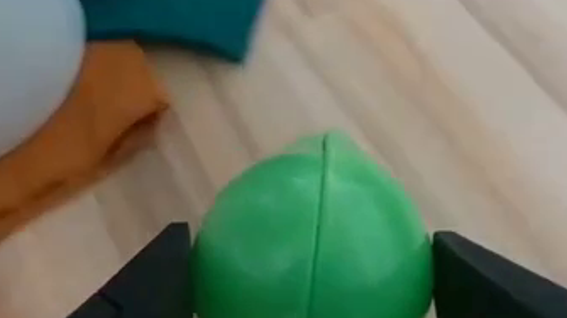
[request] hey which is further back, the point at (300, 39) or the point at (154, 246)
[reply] The point at (300, 39).
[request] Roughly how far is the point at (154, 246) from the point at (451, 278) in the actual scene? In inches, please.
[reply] That's roughly 2.1 inches.
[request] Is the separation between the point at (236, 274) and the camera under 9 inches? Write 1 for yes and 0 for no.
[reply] 1
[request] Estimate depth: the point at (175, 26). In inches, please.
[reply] About 7.3 inches from the camera.
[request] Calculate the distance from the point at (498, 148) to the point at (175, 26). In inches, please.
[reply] Roughly 4.4 inches in a straight line.
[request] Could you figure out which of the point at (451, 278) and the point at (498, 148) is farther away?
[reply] I'd go with the point at (498, 148).
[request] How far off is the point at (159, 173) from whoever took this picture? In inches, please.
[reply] Depth: 6.8 inches.
